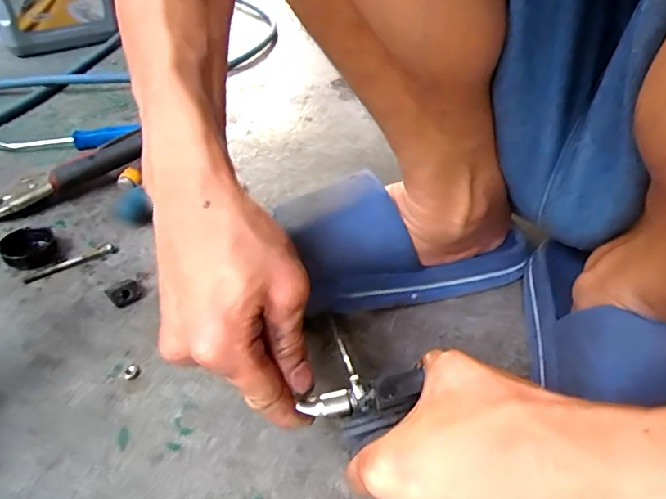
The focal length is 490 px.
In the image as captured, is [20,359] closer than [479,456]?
No

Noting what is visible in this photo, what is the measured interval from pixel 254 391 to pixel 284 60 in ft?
2.131

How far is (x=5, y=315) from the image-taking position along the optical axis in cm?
39.5

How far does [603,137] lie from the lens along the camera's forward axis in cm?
24.8

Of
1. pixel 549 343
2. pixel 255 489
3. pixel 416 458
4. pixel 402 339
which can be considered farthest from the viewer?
pixel 402 339

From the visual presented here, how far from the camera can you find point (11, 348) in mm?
370

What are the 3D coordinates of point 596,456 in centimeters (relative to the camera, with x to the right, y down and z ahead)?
(9.4, 7.4, 17.5)

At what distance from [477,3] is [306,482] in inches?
10.65

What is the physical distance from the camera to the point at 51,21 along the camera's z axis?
0.856m

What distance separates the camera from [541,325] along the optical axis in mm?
364

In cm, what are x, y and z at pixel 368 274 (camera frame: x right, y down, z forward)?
(2.8, 1.9, 38.0)

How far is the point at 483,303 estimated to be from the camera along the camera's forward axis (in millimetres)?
413

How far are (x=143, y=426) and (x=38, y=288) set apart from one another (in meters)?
0.182

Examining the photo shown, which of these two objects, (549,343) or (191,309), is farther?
(549,343)

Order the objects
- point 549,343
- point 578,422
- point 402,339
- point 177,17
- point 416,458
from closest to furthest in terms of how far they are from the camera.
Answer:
1. point 578,422
2. point 416,458
3. point 177,17
4. point 549,343
5. point 402,339

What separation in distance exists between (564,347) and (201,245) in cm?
23.9

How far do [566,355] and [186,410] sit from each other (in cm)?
25.2

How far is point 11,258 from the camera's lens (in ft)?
1.384

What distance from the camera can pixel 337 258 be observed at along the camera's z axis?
364 mm

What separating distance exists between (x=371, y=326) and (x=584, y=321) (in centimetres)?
15.4

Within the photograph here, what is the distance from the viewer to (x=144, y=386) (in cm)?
34.6

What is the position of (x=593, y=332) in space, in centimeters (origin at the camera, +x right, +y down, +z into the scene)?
(15.9, 5.1, 29.8)
